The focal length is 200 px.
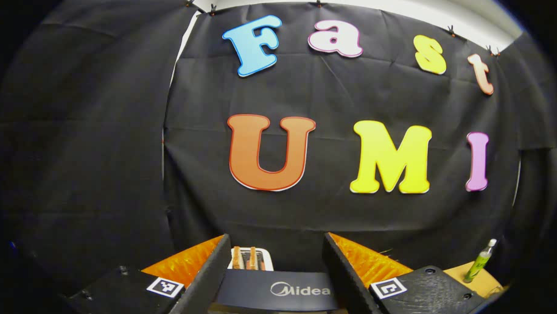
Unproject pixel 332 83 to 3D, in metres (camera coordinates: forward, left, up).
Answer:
(0.675, -0.205, 0.321)

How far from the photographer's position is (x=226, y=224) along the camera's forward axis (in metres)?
0.67

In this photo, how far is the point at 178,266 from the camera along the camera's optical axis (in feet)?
0.29

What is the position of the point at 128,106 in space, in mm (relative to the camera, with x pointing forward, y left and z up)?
(533, 556, 211)

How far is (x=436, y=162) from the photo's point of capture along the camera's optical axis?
0.60 m

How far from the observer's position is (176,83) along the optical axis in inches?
28.07

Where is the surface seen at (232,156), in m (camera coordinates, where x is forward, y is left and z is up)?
(0.696, 0.169, 0.003)

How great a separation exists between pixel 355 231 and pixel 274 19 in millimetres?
1097

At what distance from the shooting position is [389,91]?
63.9cm

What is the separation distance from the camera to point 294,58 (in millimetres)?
689

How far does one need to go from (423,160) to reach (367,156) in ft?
0.84

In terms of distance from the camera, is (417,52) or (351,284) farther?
(417,52)

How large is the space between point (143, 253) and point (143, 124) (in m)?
0.59

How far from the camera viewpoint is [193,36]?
28.49 inches

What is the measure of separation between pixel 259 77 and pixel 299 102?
19.9cm

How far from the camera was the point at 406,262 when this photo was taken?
59.7 centimetres

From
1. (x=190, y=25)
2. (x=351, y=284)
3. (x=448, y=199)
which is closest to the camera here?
(x=351, y=284)

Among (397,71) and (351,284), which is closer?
(351,284)

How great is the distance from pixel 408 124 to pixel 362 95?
9.08 inches

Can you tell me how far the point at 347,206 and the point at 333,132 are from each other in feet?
1.03

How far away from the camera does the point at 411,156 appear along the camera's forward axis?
24.76 inches

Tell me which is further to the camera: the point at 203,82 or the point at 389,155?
the point at 203,82

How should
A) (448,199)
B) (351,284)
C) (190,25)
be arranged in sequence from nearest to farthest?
(351,284)
(448,199)
(190,25)
